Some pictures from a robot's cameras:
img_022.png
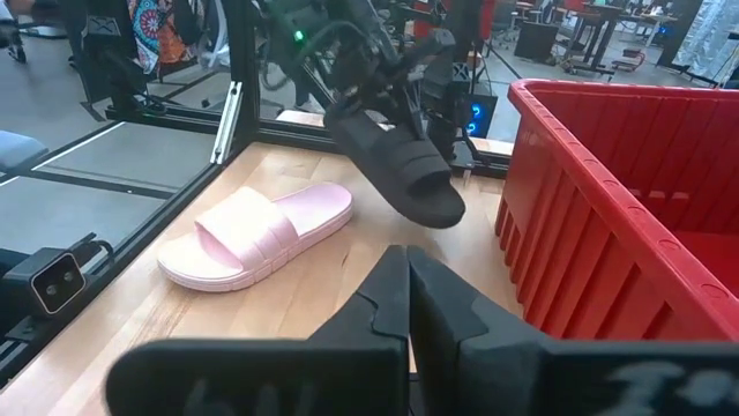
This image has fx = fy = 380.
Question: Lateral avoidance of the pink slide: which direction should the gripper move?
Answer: right

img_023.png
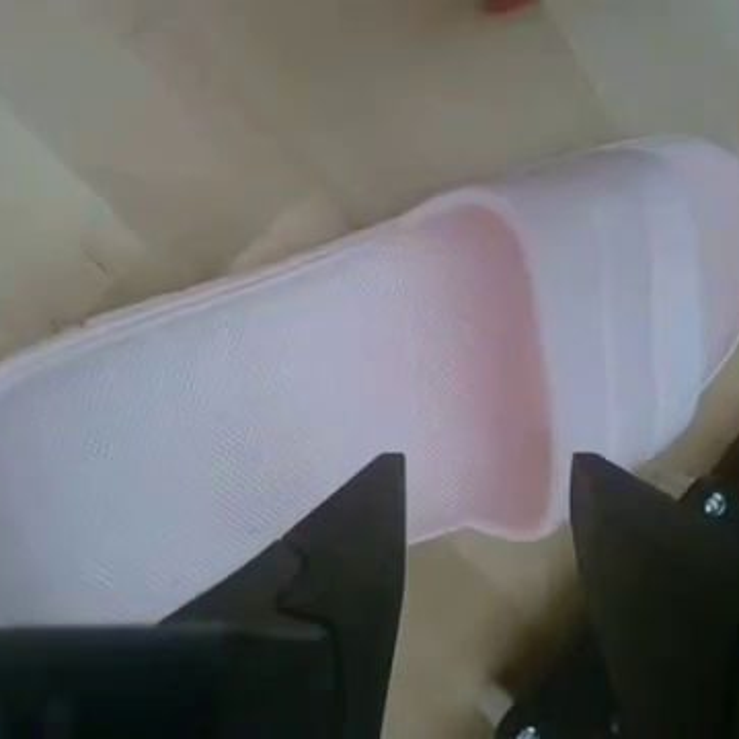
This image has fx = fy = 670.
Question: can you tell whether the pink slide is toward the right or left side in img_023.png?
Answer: right

